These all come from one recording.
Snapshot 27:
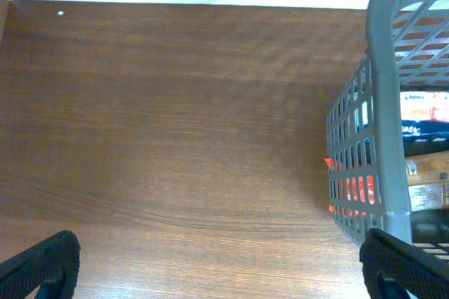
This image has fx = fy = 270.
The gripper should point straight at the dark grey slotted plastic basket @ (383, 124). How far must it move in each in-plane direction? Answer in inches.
4.3 inches to the right, then 0.2 inches up
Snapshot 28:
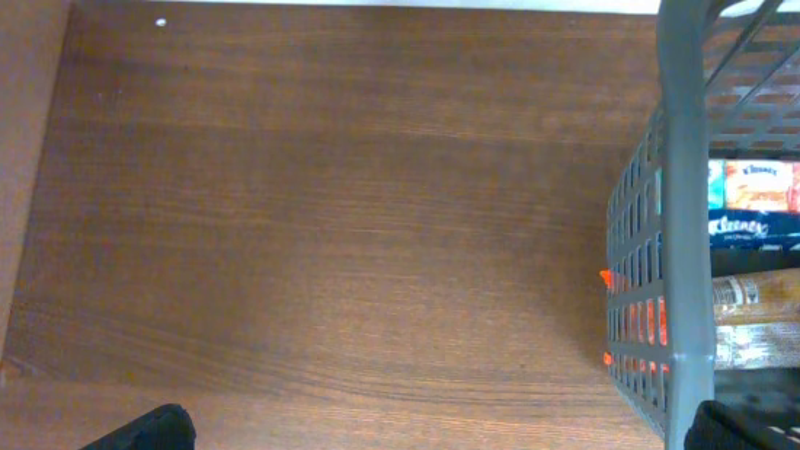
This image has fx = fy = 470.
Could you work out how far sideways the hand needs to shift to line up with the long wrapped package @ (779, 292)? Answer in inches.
10.5 inches to the right
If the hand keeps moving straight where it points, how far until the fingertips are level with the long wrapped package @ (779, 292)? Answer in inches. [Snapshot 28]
10.6 inches
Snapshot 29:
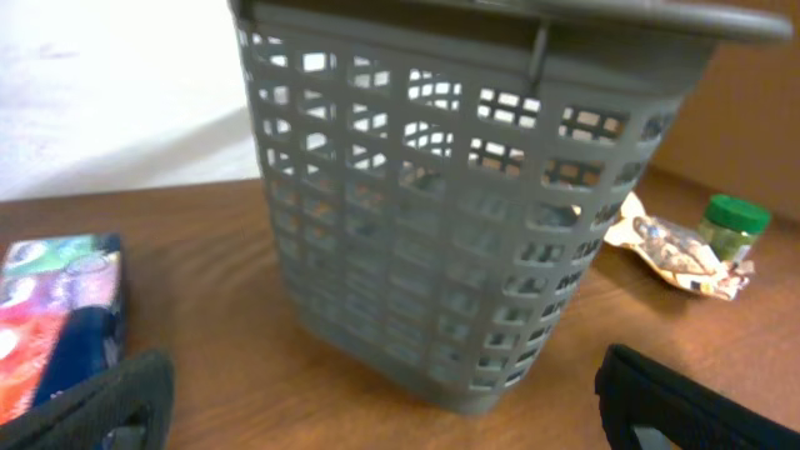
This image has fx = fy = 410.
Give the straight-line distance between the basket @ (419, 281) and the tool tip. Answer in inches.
5.9 inches
